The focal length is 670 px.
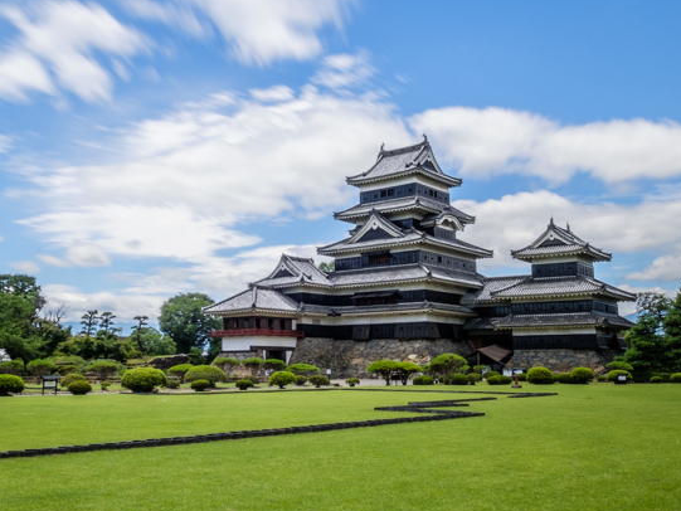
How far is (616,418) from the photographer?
58.0 feet

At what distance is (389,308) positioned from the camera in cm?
4891

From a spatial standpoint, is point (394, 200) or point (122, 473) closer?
point (122, 473)

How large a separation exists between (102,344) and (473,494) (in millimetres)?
49503

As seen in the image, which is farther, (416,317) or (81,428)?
(416,317)

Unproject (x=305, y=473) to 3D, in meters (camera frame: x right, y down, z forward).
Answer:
(-0.51, 3.02, 9.35)

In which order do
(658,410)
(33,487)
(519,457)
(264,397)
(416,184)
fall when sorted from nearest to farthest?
(33,487) < (519,457) < (658,410) < (264,397) < (416,184)

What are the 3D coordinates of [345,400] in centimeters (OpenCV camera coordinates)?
(10, 511, 2383)

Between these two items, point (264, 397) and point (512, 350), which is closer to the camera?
point (264, 397)

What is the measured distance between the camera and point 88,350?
5285 centimetres

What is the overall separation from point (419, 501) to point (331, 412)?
1117 centimetres

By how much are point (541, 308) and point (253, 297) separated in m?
20.2

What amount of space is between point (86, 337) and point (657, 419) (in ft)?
151

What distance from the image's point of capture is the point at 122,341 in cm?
5432

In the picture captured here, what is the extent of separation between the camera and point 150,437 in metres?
12.7

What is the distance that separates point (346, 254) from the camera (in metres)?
53.3

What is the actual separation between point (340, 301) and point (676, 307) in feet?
74.0

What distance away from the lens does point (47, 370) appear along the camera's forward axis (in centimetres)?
3993

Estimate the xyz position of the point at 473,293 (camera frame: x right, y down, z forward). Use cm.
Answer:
(989, 294, 5267)

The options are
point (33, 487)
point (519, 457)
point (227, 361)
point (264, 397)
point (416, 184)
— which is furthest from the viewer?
point (416, 184)

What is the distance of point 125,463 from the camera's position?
9.86 meters

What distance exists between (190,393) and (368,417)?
14.8 meters

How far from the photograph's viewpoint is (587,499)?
27.1 ft
